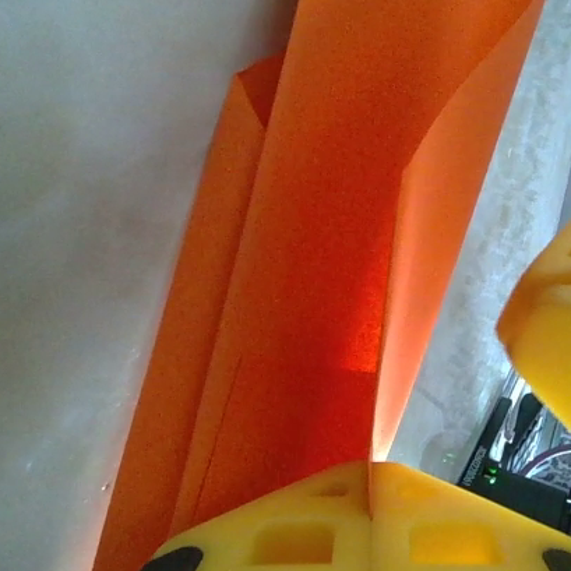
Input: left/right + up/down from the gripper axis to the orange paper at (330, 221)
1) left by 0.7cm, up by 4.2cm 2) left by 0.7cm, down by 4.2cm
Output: 1)
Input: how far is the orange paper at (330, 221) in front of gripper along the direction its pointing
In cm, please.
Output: 1.8cm
